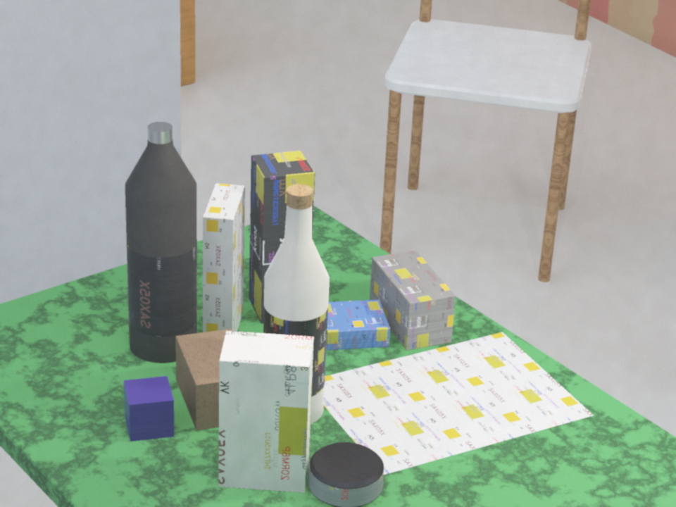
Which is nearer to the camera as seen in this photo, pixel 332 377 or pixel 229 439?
pixel 229 439

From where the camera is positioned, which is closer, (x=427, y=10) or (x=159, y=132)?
(x=159, y=132)

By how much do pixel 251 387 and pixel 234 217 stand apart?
307 millimetres

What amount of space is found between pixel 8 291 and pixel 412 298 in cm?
151.8

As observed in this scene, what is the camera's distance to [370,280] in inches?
85.94

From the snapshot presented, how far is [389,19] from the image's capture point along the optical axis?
5095 mm

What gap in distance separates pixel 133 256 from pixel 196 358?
155 mm

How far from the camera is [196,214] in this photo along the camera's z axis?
191.5 cm

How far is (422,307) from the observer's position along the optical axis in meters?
2.001

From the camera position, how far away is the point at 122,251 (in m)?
3.444

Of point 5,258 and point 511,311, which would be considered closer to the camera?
point 5,258

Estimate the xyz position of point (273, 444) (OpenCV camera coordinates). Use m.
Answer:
(-0.072, 0.213, 1.726)

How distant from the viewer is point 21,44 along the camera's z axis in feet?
10.052

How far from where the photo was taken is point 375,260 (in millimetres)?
2084

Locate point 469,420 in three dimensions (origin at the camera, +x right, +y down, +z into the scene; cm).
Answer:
(16.1, 20.5, 189.4)

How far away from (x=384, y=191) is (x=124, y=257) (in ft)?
2.036

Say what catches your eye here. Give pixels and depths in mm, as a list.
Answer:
- can [346,474]: 1732 mm

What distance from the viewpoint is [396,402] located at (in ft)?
6.304
